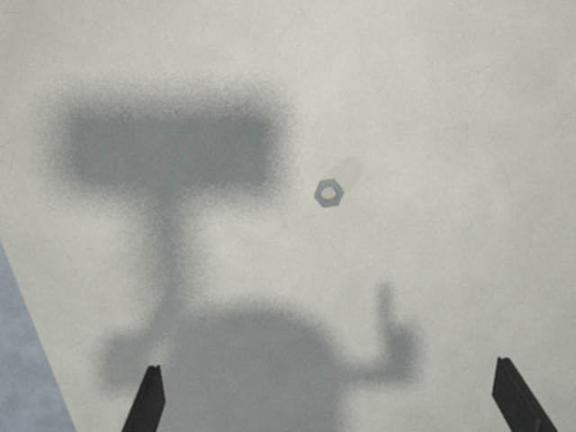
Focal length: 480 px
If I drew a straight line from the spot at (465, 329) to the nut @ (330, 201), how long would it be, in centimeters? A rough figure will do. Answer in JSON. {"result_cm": 17}
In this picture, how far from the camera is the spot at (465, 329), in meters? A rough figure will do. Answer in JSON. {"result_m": 0.42}
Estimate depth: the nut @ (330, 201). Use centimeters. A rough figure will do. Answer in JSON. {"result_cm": 37}
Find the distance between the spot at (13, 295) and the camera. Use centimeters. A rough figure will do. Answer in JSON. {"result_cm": 119}
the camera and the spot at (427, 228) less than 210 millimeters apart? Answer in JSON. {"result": false}
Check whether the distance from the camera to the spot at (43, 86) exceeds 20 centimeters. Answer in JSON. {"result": true}
